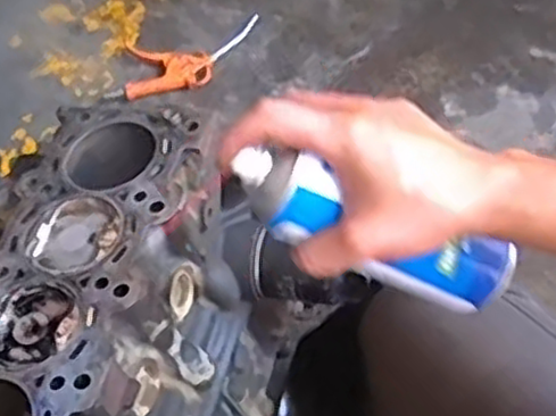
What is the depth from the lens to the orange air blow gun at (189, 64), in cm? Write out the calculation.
Edge pixels: (127, 52), (259, 18)
Physical size across the line of sight: about 18.9 cm
Size in pixels = sqrt((259 - 127)^2 + (52 - 18)^2) = 136 px
Focal length: about 770 px
Depth = focal length * physical size / size in pixels = 770 * 18.9 / 136 = 107.0 cm
